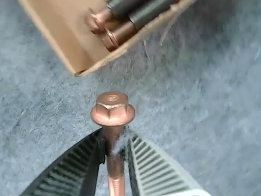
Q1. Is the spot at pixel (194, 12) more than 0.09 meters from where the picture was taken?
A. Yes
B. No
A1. A

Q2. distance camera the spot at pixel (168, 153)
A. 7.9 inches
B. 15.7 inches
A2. A

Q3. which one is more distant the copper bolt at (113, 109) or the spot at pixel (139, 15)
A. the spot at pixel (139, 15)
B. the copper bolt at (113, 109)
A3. A

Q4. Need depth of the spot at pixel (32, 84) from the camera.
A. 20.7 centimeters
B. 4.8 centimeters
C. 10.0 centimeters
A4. A

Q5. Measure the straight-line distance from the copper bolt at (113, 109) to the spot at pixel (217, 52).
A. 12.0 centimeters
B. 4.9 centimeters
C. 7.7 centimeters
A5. A

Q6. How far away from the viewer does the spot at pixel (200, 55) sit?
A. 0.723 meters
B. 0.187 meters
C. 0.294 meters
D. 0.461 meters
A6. B

